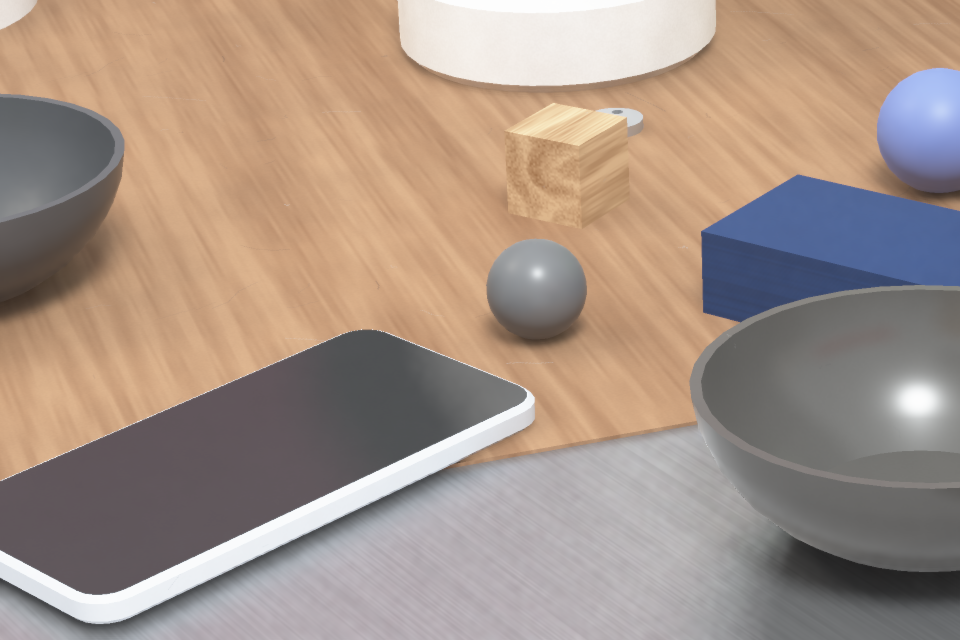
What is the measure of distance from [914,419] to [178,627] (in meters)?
0.209

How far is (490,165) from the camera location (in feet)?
3.539

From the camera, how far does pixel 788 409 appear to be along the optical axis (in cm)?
86.3

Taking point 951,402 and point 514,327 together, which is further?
point 514,327

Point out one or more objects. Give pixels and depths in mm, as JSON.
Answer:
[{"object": "phone", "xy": [244, 471], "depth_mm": 863}, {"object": "cube", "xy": [567, 165], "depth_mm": 1019}]

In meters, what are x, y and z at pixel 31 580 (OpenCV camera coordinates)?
(-0.114, 0.066, 0.818)

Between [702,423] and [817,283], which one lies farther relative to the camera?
[817,283]

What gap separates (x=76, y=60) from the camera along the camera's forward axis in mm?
1196

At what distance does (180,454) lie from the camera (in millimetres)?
874

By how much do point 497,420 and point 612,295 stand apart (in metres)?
0.103

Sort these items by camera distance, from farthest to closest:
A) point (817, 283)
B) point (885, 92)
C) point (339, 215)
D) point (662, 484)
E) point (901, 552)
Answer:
point (885, 92) → point (339, 215) → point (817, 283) → point (662, 484) → point (901, 552)

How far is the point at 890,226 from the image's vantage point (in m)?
0.947

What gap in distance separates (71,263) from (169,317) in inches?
2.26

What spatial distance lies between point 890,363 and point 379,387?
143 mm

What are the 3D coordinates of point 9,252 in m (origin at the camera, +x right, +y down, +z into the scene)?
(-0.139, -0.020, 0.954)

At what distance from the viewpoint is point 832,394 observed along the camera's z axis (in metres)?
0.870

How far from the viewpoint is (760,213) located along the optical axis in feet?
3.152

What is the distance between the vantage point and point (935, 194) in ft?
3.400
